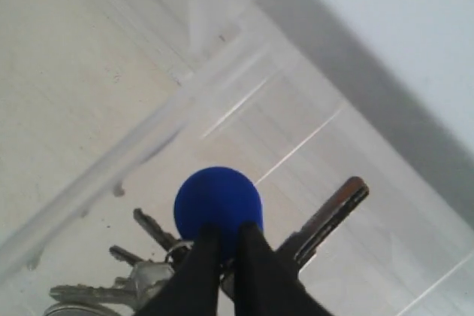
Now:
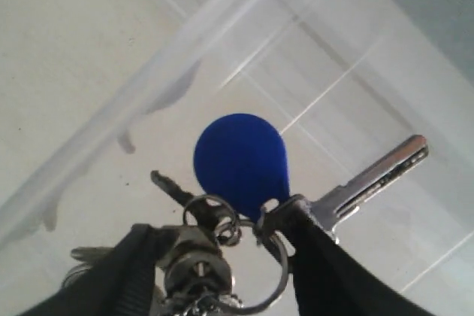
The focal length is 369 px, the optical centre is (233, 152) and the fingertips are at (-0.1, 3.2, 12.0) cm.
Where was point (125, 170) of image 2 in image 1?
[112, 212]
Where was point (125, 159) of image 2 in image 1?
[113, 202]
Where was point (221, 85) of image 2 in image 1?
[203, 135]
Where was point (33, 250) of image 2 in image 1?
[14, 289]
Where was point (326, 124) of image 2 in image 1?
[298, 175]
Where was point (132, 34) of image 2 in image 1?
[118, 72]
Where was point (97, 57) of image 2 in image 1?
[82, 93]
